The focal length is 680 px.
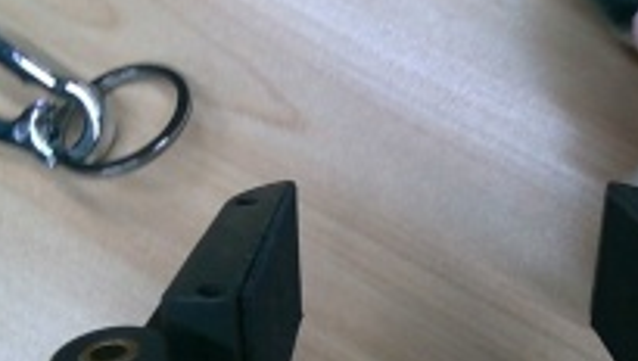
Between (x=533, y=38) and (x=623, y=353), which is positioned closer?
(x=623, y=353)

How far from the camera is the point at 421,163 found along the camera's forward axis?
13.7 centimetres

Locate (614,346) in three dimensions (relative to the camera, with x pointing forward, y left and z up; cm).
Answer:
(9.3, -4.3, -2.4)

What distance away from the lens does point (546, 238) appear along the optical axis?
0.129 metres

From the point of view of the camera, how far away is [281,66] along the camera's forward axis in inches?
5.82

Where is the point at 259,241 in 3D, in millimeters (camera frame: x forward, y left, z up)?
(87, 7, -8)

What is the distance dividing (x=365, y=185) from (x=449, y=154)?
1.8cm

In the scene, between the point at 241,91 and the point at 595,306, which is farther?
the point at 241,91

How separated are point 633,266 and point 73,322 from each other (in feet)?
0.346

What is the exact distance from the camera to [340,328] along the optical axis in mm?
130

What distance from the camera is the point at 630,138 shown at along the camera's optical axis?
0.132 meters

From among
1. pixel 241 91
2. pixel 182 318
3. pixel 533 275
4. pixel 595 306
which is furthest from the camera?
pixel 241 91

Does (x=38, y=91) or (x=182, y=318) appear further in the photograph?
(x=38, y=91)

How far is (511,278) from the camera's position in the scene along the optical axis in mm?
128

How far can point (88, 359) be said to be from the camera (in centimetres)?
7.0

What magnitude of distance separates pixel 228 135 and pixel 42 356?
5.7cm

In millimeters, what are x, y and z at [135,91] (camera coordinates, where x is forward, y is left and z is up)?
(151, 39, 19)

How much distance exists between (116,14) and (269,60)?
3.7cm

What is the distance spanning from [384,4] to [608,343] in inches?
3.43

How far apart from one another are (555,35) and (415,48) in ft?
0.098

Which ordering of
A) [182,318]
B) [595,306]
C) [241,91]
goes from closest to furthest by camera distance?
[182,318], [595,306], [241,91]

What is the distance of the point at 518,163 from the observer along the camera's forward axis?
5.27 inches

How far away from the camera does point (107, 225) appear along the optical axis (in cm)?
14.3
